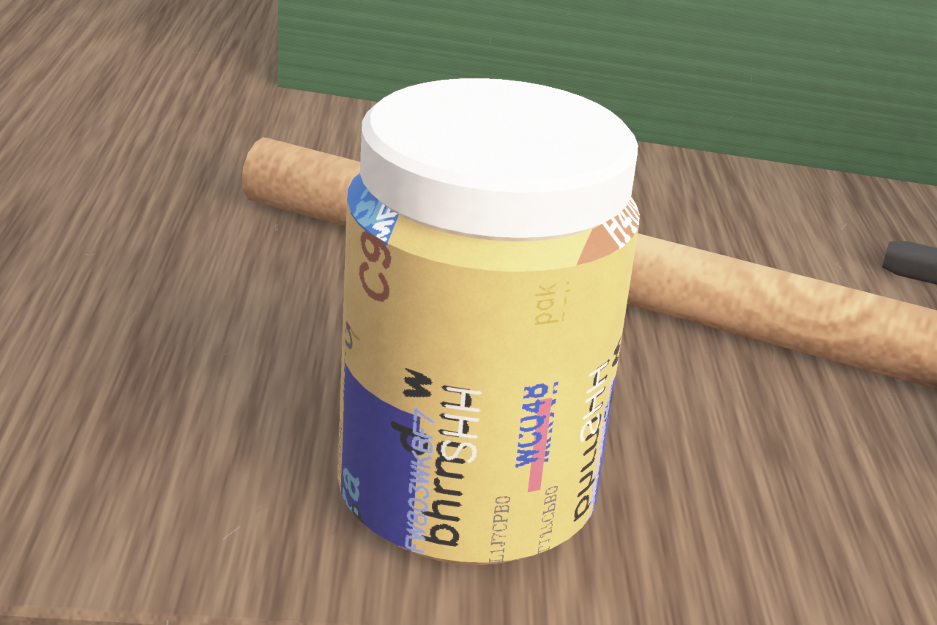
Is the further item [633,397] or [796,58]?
[796,58]

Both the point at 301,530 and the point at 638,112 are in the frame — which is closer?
the point at 301,530

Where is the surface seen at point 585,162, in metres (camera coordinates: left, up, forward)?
(-0.026, 0.034, 0.308)

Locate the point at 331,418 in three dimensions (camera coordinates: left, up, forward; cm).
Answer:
(4.1, -3.2, 40.4)

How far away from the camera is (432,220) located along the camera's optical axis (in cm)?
30.3

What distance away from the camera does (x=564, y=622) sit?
336mm

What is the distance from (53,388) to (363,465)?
116 mm

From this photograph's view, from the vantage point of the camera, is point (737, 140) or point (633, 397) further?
point (737, 140)

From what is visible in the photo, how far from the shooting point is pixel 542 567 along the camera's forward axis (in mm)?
354

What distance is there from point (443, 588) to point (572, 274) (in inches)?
3.58

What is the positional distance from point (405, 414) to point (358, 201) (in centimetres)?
5.2

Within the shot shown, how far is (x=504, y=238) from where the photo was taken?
30.3 centimetres

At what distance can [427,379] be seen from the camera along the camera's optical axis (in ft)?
1.049

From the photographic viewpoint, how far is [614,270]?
318 millimetres

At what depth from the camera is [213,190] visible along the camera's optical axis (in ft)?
1.746

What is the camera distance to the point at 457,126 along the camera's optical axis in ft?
1.052

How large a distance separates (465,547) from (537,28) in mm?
312

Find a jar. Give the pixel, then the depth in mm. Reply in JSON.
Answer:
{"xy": [483, 315], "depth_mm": 308}
